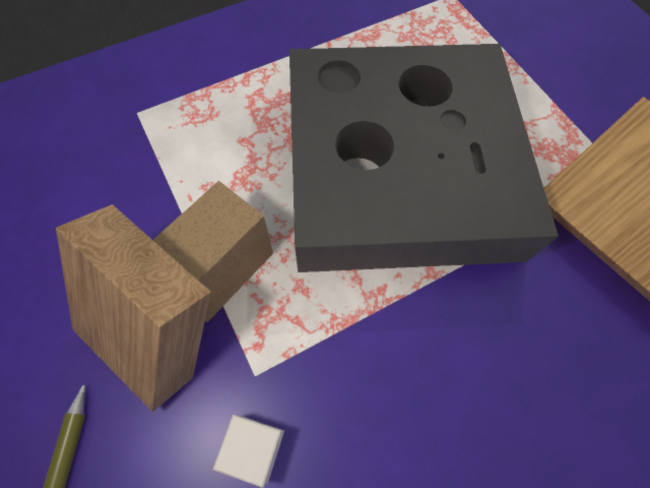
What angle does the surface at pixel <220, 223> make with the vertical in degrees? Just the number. 90
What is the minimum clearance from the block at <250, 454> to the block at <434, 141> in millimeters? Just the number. 130
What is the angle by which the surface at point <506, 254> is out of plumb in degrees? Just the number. 0
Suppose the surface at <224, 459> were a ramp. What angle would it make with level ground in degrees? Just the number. 1
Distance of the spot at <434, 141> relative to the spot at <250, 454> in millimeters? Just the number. 295
